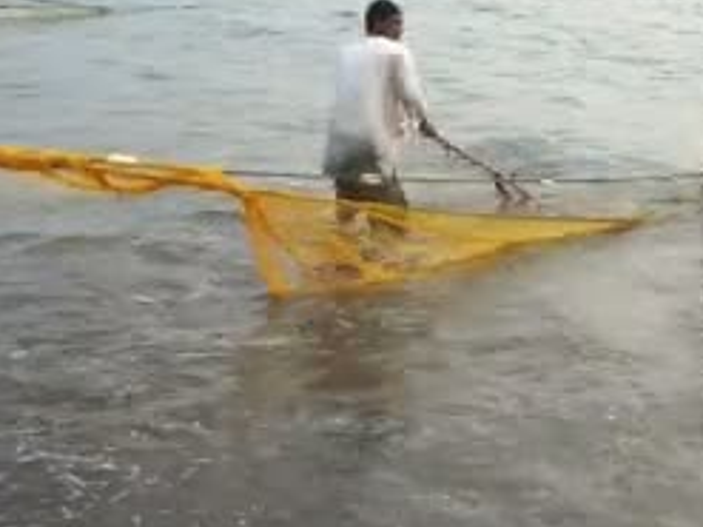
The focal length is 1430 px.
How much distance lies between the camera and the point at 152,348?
6.42 meters

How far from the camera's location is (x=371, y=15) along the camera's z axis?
7535 mm

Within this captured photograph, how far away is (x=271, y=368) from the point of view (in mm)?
6171

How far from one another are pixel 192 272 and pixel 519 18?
68.3 ft

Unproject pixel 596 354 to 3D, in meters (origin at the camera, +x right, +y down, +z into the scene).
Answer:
(1.11, 0.41, 6.82)

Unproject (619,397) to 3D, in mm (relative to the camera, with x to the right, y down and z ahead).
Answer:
(1102, 551, 6197)

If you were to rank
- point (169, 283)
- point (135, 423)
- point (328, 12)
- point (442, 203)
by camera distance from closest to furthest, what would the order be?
point (135, 423) → point (169, 283) → point (442, 203) → point (328, 12)

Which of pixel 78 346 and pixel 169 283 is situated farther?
pixel 169 283

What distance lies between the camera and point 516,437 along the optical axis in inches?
220

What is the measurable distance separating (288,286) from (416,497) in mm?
2466

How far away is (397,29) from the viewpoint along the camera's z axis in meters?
7.51

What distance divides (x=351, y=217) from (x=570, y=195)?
419cm

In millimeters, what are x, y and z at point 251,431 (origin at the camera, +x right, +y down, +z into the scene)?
(-375, 627, 5401)

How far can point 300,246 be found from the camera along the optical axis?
7127mm

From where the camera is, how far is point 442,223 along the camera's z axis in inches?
309

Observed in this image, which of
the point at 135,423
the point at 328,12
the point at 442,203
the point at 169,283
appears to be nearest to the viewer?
the point at 135,423

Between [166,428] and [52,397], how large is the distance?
575 mm

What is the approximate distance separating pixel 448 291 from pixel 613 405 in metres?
1.67

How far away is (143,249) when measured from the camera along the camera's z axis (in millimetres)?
8408

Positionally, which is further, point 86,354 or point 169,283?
point 169,283

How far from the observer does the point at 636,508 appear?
16.3ft

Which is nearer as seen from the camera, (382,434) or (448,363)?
(382,434)

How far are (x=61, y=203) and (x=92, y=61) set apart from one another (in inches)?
392
